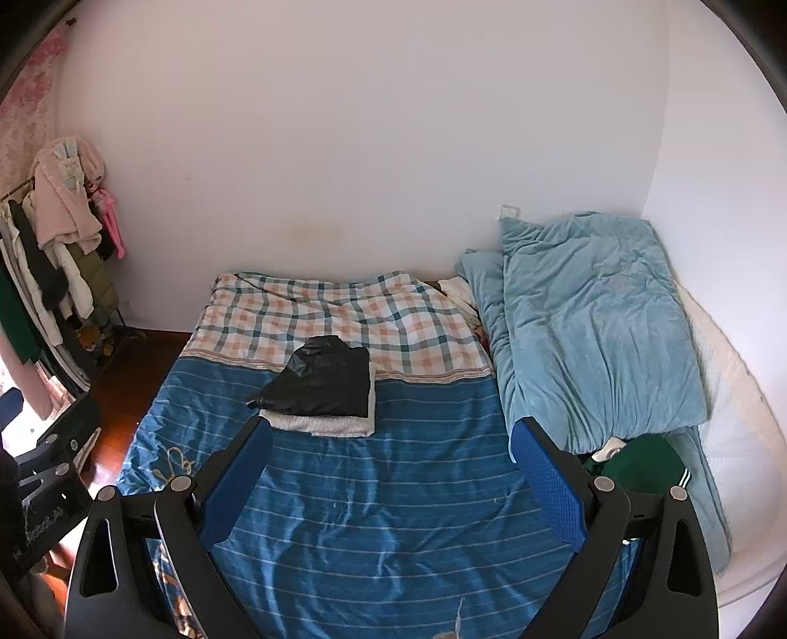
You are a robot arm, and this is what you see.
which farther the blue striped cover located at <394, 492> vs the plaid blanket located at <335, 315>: plaid blanket
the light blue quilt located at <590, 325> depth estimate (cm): 108.1
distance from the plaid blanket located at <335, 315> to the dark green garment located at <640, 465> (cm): 133.3
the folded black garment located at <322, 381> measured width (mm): 261
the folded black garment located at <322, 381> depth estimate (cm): 83.0
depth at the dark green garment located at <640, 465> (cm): 75.4
